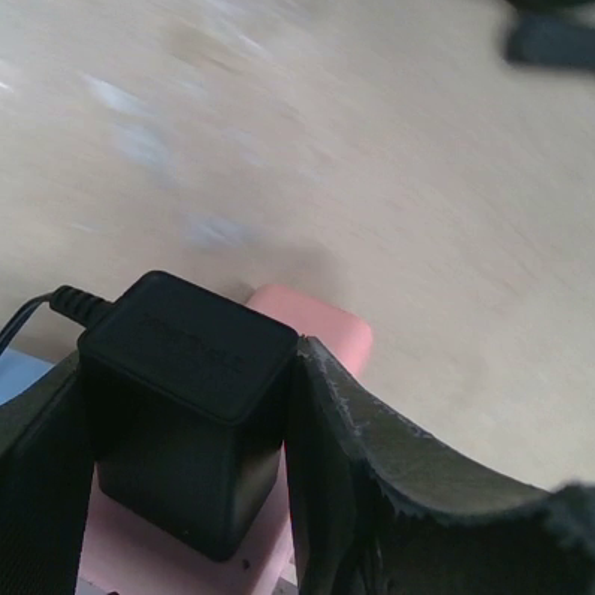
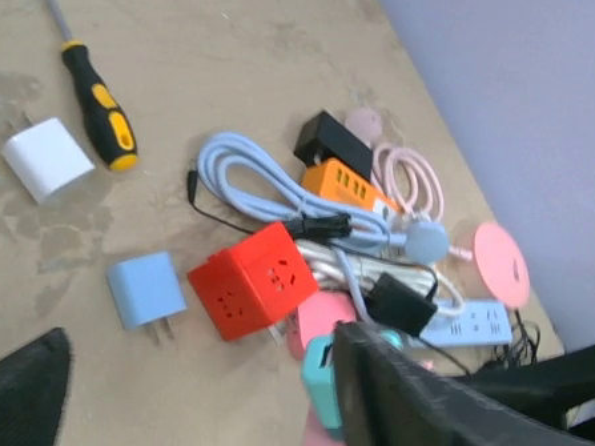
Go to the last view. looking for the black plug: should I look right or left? right
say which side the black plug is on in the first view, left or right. left
